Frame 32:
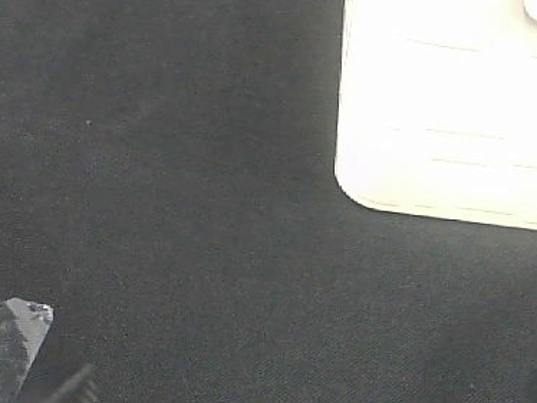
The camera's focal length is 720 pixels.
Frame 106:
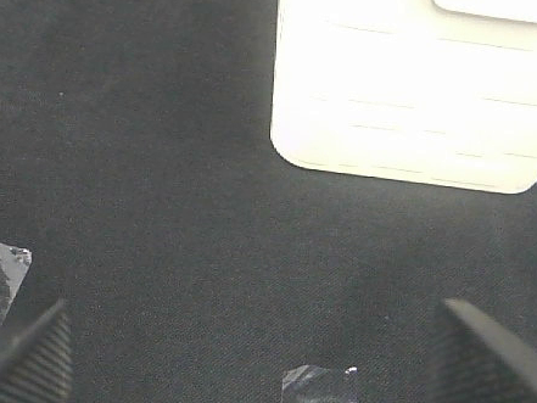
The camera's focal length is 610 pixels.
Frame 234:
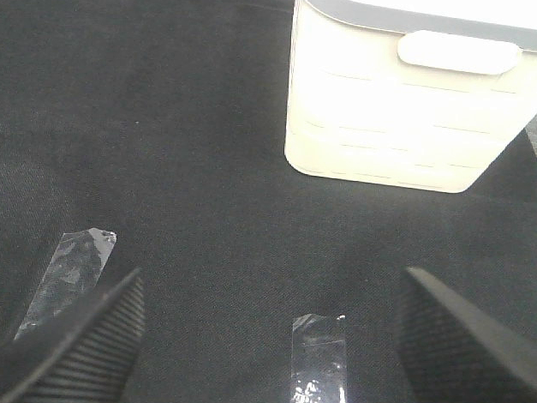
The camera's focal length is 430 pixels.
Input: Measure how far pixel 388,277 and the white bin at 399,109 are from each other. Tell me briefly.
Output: I get 15.3cm.
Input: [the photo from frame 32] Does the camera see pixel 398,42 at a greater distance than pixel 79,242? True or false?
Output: false
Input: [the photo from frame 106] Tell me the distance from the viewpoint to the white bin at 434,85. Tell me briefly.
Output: Around 38.6cm.
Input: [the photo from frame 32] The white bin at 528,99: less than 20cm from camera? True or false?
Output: false
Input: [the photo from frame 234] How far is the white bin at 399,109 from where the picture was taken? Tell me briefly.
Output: Around 37.3cm.
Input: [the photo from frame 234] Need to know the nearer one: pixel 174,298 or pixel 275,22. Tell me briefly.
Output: Pixel 174,298.
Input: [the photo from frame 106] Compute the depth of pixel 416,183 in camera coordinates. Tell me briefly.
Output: I'd estimate 47.2cm.
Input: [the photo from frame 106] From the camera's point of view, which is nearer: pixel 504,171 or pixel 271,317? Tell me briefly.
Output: It looks like pixel 271,317 is nearer.
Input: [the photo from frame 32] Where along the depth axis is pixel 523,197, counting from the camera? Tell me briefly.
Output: Its depth is about 43.6cm.
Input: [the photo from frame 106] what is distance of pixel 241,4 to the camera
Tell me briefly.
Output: Depth: 57.8cm.
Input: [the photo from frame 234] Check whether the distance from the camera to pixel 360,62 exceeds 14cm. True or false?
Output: true
